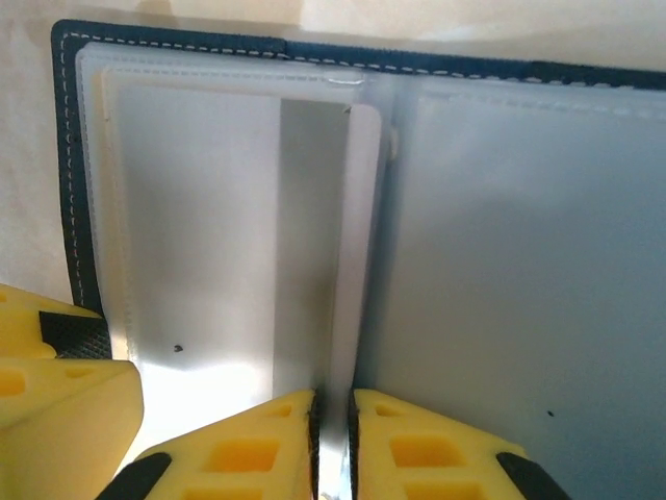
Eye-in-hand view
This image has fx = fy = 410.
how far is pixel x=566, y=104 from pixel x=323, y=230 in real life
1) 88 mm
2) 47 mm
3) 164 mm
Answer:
2)
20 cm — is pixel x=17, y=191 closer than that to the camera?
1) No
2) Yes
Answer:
2)
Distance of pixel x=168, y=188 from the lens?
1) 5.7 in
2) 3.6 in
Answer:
2)
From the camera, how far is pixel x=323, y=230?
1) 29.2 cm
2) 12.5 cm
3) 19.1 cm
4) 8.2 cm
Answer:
4)
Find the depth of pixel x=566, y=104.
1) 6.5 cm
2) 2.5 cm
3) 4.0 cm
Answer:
1)
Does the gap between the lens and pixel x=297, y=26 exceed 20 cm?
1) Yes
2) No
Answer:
2)
